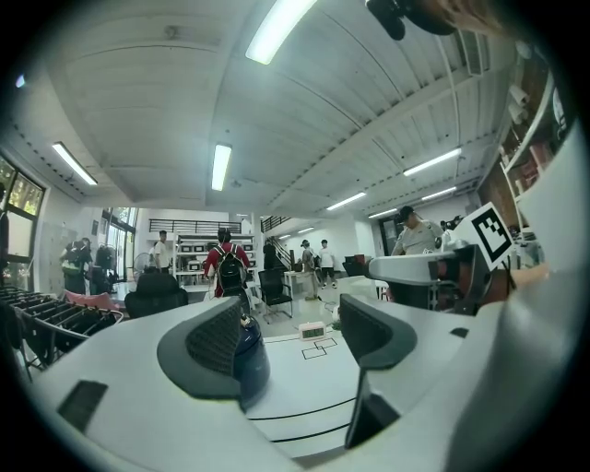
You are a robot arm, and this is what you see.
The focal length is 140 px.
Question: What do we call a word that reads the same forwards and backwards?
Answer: A word that reads the same both ways is called a palindrome.

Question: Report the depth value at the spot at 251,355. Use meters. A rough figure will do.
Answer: 0.3 m.

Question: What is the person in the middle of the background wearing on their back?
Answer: A backpack.

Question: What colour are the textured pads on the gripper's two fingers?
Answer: The textured pads are black or dark grey.

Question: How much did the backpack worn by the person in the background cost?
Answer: Can't tell from the photo.

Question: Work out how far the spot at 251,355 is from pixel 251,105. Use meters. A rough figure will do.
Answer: 2.1 m.

